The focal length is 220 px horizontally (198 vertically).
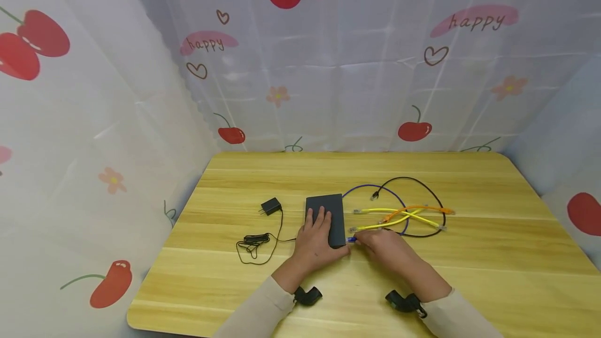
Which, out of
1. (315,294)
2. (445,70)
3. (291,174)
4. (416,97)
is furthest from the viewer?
(291,174)

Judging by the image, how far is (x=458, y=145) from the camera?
0.725 meters

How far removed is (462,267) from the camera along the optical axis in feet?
1.575

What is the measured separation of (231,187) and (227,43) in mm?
446

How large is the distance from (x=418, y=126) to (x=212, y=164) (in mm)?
703

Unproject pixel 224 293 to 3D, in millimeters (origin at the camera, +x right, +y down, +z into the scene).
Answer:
(-166, 310, 504)

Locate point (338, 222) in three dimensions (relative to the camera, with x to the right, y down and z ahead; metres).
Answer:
(0.099, 0.149, 0.555)

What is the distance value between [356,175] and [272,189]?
27.1 centimetres

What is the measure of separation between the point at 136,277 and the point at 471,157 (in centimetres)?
99.7

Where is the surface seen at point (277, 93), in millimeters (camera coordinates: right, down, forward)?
(-60, -242, 646)

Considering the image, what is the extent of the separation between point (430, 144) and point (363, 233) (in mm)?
448

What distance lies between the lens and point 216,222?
634 mm

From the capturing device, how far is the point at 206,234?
2.007 feet

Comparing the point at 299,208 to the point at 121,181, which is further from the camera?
the point at 299,208

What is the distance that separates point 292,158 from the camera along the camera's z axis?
0.803 m

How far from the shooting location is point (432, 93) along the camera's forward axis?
0.601 metres

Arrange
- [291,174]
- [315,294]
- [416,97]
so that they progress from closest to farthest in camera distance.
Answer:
[315,294] < [416,97] < [291,174]

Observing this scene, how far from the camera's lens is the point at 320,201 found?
0.615 m

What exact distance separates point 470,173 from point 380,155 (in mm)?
258

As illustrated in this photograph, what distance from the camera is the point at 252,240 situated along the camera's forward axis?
583mm

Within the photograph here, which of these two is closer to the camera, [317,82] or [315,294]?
[315,294]

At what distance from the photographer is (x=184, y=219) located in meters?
0.654
